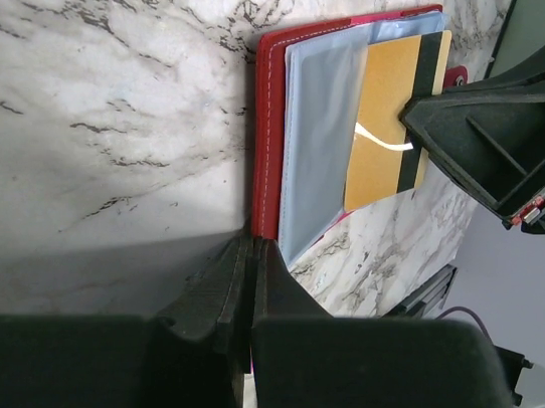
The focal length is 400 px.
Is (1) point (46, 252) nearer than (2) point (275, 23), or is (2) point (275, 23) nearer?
(1) point (46, 252)

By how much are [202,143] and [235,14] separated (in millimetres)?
37

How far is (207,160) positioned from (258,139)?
2.0cm

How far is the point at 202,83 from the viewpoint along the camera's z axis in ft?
0.35

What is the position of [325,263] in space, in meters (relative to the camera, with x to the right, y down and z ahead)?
(0.031, 0.035, 0.232)

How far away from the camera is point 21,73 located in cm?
7.3

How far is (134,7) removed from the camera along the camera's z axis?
0.09 meters

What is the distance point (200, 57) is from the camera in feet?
0.34

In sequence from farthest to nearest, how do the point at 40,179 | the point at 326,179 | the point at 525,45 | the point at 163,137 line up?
1. the point at 525,45
2. the point at 326,179
3. the point at 163,137
4. the point at 40,179

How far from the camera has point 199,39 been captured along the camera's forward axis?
102mm

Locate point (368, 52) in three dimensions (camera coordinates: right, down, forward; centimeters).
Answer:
(4.0, -6.2, 16.1)

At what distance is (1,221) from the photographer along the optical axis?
8.1cm

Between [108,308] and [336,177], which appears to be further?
[336,177]

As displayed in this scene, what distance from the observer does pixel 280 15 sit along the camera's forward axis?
0.401ft

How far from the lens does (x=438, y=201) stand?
1.387 feet

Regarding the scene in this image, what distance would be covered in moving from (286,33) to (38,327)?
0.11 m

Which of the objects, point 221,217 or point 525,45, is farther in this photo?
point 525,45

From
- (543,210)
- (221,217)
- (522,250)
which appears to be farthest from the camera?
(522,250)

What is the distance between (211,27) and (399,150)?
133 millimetres

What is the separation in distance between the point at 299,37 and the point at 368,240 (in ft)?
0.60

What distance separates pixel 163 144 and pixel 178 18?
0.03 m

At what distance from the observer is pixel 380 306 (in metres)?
0.39

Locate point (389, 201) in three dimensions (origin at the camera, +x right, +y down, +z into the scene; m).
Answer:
(0.085, -0.002, 0.285)
